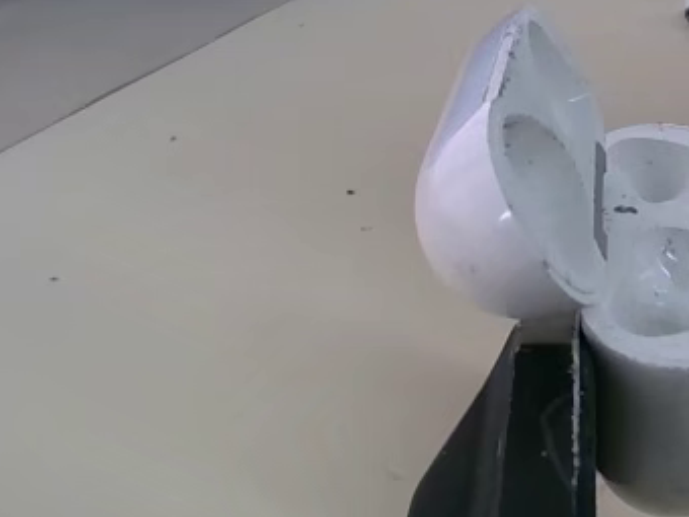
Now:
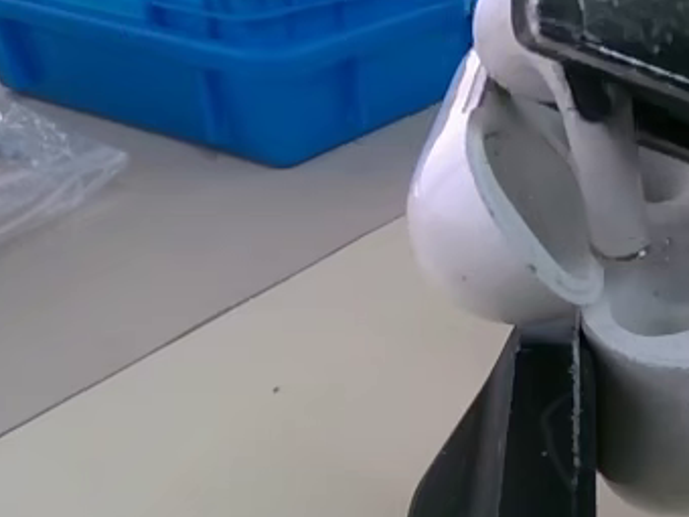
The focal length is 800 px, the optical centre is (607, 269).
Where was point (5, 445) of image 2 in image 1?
out of view
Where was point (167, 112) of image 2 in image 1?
out of view
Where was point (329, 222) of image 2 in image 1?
[222, 9]
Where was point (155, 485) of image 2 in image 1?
[68, 212]
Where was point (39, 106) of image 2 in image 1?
out of view
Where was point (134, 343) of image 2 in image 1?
[40, 115]
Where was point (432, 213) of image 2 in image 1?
on the gripper
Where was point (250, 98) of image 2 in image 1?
out of view
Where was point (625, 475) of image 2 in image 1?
on the gripper
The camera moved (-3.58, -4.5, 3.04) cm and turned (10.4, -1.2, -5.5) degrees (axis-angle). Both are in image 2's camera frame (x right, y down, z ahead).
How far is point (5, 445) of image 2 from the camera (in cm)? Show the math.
Same point in image 1: out of view, so can't triangulate
Depth ≈ 20.9 cm
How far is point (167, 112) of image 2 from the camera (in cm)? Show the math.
Same point in image 1: out of view, so can't triangulate
Depth ≈ 38.7 cm
